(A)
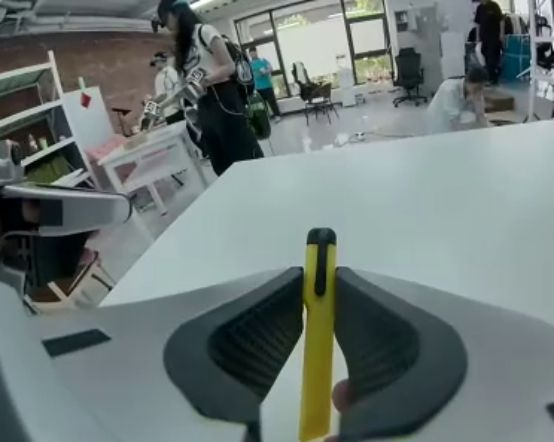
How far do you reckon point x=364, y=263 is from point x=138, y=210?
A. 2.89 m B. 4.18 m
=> A.
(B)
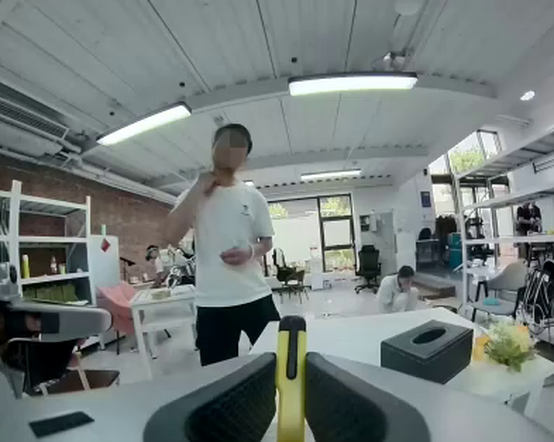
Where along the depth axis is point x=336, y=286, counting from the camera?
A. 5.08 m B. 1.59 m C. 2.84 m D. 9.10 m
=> A.
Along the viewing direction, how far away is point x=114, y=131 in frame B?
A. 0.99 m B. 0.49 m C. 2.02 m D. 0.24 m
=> C.
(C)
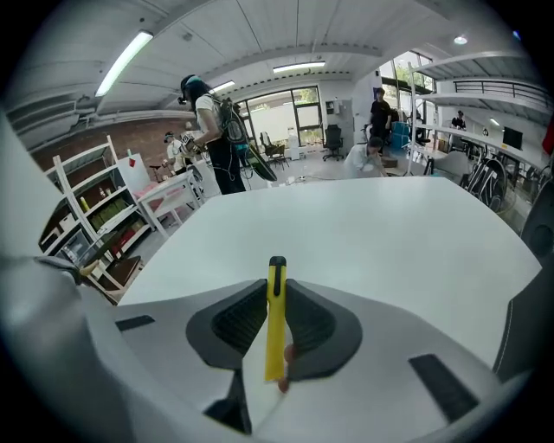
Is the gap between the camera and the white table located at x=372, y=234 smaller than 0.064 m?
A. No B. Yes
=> A.
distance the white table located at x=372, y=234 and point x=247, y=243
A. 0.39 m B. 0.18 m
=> B.
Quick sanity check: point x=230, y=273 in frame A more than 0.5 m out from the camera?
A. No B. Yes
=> A.
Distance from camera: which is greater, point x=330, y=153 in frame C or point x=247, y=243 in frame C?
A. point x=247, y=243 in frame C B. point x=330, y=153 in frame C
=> B.
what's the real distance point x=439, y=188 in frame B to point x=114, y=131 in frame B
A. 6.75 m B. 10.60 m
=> A.
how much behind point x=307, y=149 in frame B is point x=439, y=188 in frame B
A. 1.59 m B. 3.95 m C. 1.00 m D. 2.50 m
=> C.
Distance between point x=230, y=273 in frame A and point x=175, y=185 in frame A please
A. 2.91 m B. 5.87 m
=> A.
